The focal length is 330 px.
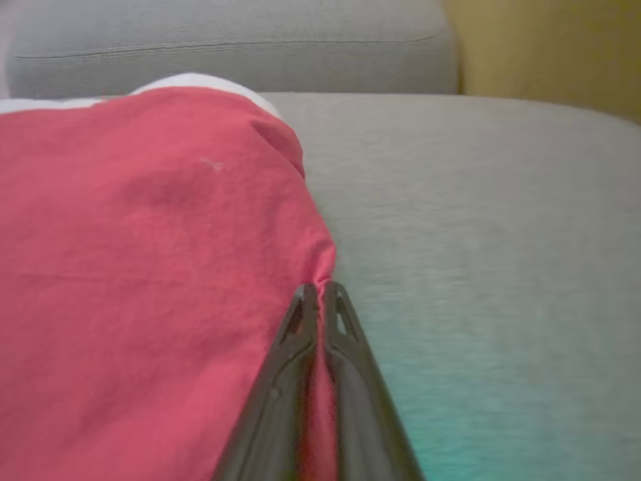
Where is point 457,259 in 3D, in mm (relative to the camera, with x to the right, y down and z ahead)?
(63, 9, 153)

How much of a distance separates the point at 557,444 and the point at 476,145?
17.4cm

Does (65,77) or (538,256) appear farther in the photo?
(65,77)

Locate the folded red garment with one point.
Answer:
(89,268)

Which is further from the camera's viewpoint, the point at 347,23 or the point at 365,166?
the point at 347,23

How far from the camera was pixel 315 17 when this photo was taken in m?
0.393

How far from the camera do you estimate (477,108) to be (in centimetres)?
25.4

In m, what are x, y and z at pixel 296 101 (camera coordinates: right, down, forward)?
(-0.017, -0.098, 0.243)

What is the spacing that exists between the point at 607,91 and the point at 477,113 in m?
0.210

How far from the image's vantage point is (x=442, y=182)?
0.619 ft

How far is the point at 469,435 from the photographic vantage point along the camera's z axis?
0.106 meters

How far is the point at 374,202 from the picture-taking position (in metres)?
0.175

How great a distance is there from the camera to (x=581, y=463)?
103 mm

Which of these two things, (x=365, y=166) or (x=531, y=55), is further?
(x=531, y=55)

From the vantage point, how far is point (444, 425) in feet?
0.354

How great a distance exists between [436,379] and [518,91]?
0.371 meters

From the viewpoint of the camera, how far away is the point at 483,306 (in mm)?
138

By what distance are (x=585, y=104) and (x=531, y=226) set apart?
28.5 cm
